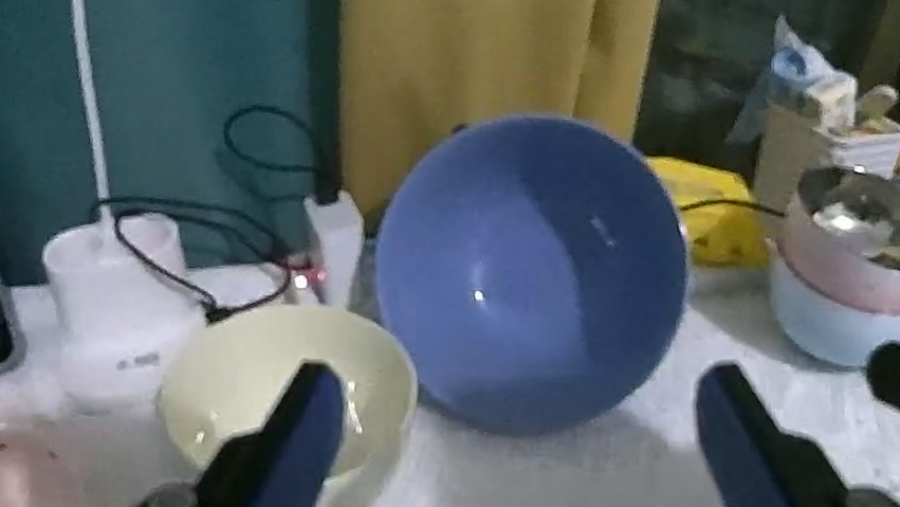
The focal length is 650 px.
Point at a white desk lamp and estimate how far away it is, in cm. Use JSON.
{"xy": [128, 320], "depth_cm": 34.4}
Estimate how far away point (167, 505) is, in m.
0.071
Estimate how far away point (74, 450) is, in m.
0.225
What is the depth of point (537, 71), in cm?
44.1
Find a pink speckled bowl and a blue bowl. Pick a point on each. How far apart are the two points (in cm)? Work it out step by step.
Pink speckled bowl: at (11, 463), depth ≈ 23.1 cm
Blue bowl: at (533, 257), depth ≈ 41.5 cm
Offset in the image plane ≈ 27.7 cm
Depth offset = 41.5 − 23.1 = 18.4 cm
Total distance = √(offset in the image plane² + depth offset²) = √(27.7² + 18.4²) = 33.3 cm
